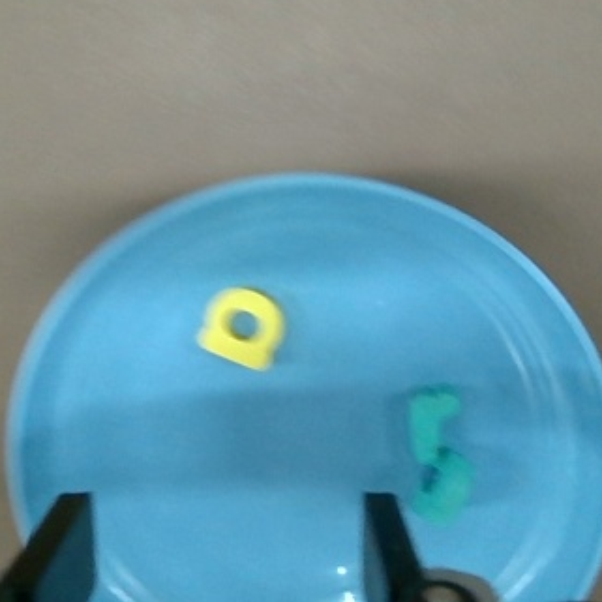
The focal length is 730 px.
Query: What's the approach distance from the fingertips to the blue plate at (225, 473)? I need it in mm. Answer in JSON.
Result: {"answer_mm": 88}
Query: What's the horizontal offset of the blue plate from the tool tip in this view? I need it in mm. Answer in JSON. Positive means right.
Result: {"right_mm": -6}
